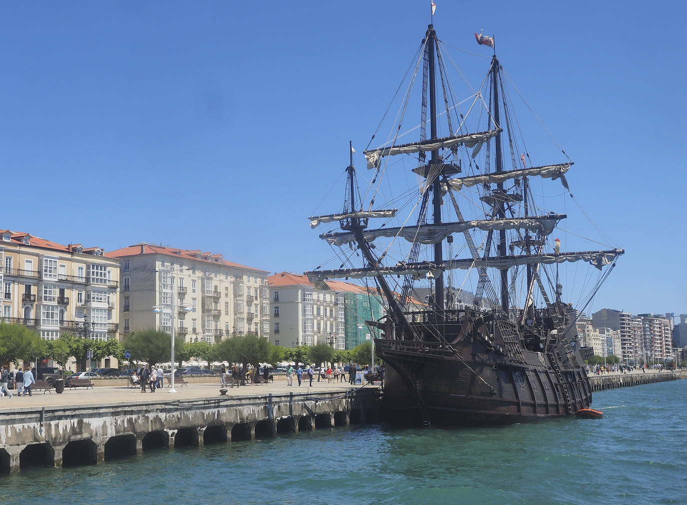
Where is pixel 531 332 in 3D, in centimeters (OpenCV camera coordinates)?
(1209, 512, 4653)

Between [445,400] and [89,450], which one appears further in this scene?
[445,400]

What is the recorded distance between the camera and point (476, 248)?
2191 inches

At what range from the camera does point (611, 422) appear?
43.9 meters

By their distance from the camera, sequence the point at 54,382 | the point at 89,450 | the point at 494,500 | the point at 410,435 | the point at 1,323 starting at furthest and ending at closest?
1. the point at 1,323
2. the point at 54,382
3. the point at 410,435
4. the point at 89,450
5. the point at 494,500

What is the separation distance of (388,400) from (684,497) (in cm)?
1983

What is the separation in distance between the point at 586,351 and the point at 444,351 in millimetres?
34679

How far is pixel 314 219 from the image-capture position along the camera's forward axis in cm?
4919

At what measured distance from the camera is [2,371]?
4769cm

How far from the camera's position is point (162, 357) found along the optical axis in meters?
64.6

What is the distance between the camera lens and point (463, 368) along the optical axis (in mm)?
37000

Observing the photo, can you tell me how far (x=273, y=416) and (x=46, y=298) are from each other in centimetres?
5308

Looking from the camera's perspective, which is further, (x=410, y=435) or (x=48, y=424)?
(x=410, y=435)

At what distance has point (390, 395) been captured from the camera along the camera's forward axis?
132ft

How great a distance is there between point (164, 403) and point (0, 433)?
22.6 ft

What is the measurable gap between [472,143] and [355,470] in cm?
2764

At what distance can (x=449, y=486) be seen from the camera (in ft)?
75.3

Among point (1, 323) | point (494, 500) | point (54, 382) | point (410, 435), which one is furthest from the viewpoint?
point (1, 323)

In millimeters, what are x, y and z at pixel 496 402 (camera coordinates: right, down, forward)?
(7927, 7759, 37375)

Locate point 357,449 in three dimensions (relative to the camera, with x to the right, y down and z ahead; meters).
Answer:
(0.60, 8.36, 30.67)

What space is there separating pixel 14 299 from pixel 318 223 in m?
41.7

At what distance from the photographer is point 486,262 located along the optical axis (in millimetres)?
54312

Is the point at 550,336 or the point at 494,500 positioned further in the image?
the point at 550,336
